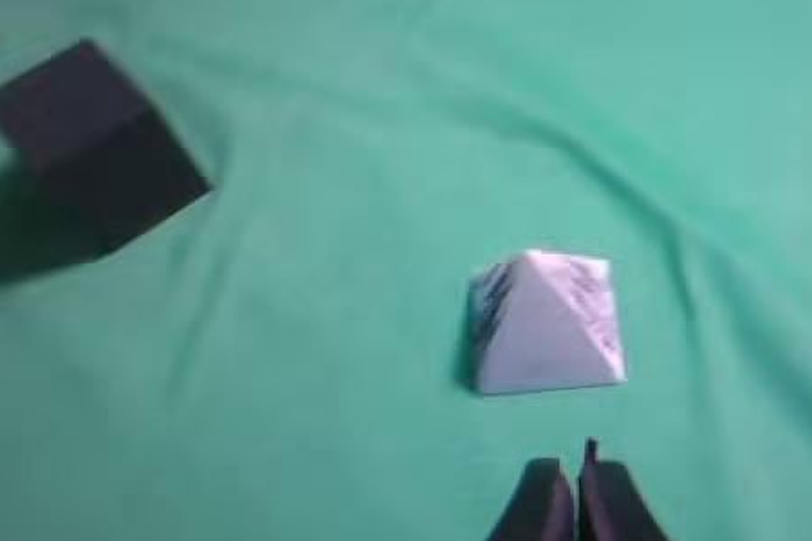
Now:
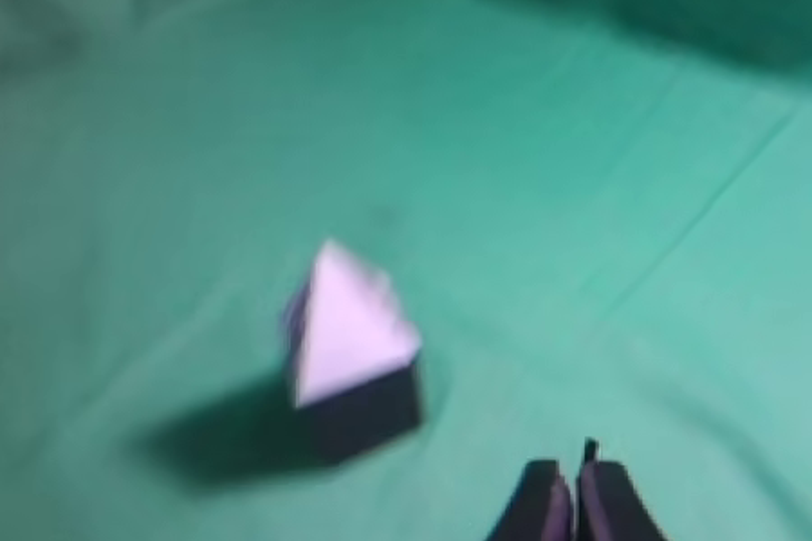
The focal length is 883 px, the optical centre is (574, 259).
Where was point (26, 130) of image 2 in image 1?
out of view
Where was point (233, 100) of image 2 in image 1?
out of view
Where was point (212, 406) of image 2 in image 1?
out of view
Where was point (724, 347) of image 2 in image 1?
[551, 57]
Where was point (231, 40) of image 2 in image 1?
out of view
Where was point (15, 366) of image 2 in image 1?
out of view
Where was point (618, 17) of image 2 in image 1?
out of view
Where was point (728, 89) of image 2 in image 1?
out of view
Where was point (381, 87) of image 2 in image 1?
out of view
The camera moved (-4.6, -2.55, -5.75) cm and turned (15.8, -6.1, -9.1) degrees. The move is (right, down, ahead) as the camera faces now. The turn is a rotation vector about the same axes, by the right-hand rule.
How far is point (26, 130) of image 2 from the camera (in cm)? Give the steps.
Match in image 1: out of view, so can't triangulate
Estimated depth ≈ 75.6 cm
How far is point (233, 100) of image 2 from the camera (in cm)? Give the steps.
Match in image 1: out of view, so can't triangulate
Estimated depth ≈ 78.4 cm
